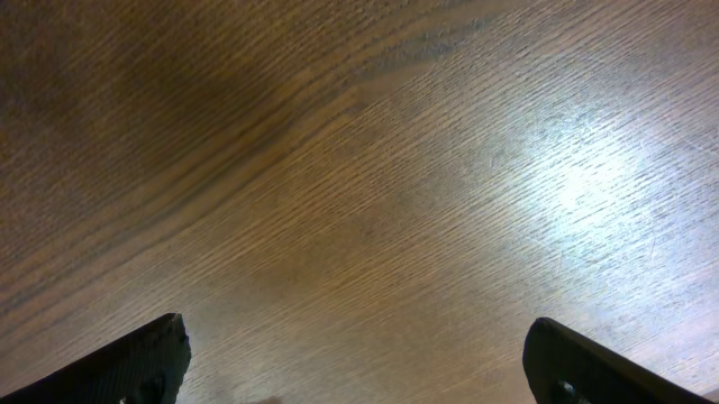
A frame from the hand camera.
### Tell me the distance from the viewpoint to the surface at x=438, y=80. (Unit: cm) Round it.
approx. 16 cm

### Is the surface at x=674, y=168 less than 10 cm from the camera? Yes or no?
no

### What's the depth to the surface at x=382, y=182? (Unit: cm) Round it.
approx. 18 cm

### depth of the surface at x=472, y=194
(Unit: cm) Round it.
approx. 18 cm

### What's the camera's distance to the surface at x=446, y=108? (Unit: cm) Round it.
approx. 16 cm

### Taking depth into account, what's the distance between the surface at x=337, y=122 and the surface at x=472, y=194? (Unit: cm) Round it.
approx. 7 cm

